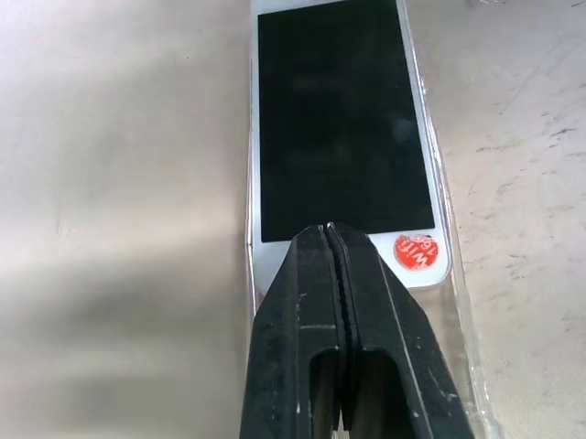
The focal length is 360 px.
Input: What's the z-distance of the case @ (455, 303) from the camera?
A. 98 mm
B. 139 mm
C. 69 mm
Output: A
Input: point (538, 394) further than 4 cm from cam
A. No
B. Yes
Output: B
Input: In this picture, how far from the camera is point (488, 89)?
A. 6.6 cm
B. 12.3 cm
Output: B
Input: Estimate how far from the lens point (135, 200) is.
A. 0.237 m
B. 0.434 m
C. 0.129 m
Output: C
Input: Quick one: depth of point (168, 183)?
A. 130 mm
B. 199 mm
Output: A
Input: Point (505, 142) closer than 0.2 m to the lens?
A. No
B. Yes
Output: B
